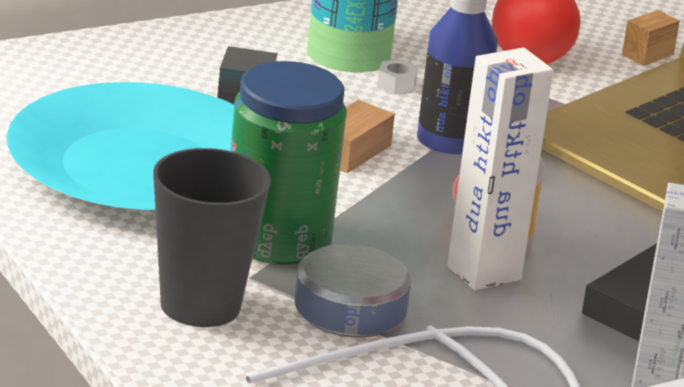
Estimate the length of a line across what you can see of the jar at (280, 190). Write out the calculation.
Physical span ≈ 15.5 cm
Opposite edges: (273, 263), (295, 61)
Apparent span = √((295 - 273)² + (263 - 61)²) = 203 px
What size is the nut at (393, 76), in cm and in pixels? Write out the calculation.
Physical span ≈ 3.3 cm
Opposite edges: (378, 74), (416, 79)
Apparent span = √((416 - 378)² + (79 - 74)²) = 38 px
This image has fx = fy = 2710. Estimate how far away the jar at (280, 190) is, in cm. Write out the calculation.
Depth = focal length × physical span / apparent span = 2710 × 15.5 / 203 = 206.9 cm
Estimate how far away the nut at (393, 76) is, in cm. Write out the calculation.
Depth = focal length × physical span / apparent span = 2710 × 3.3 / 38 = 235.3 cm
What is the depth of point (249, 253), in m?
1.980
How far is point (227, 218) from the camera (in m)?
1.941
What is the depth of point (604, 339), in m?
2.034
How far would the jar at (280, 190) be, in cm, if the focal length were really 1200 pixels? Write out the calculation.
Depth = focal length × physical span / apparent span = 1200 × 15.5 / 203 = 91.6 cm
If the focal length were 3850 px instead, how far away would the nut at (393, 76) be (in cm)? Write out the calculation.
Depth = focal length × physical span / apparent span = 3850 × 3.3 / 38 = 334.3 cm
